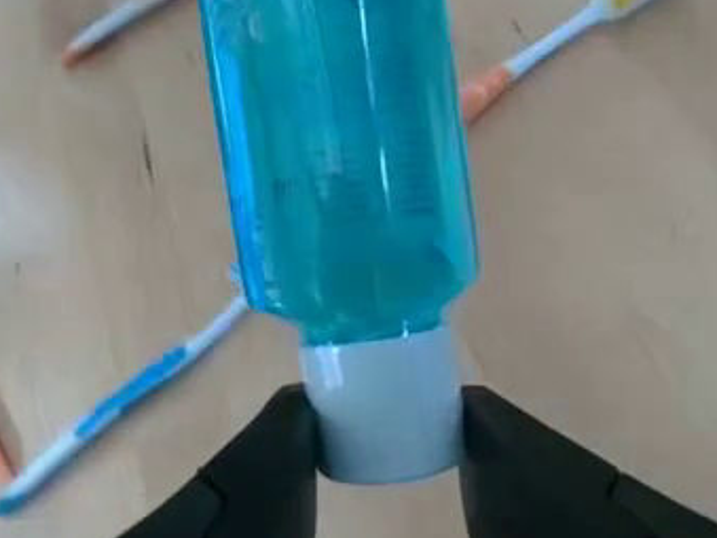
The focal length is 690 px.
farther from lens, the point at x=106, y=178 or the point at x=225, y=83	the point at x=106, y=178
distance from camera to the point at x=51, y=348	30.7 cm
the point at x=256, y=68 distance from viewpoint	8.9 cm
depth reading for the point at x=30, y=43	37.7 cm
